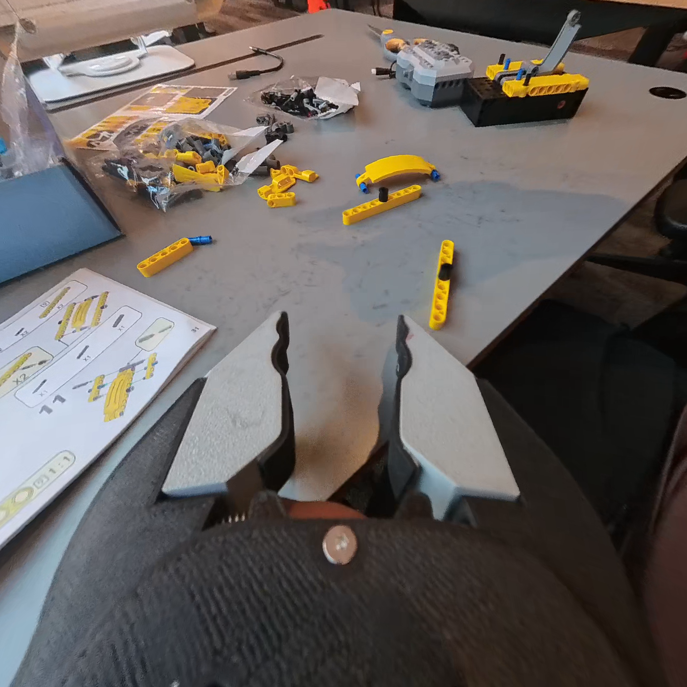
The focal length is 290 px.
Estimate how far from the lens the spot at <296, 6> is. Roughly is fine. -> around 138 inches
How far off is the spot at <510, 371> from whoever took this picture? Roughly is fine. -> around 10 inches
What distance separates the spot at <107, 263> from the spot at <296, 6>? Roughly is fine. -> around 205 inches
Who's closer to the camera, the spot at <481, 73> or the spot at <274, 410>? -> the spot at <274, 410>
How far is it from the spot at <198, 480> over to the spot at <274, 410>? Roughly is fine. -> around 1 inch
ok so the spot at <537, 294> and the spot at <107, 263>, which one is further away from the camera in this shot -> the spot at <107, 263>
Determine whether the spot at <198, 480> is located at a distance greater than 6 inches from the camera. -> no
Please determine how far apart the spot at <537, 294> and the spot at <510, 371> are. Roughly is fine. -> around 4 inches
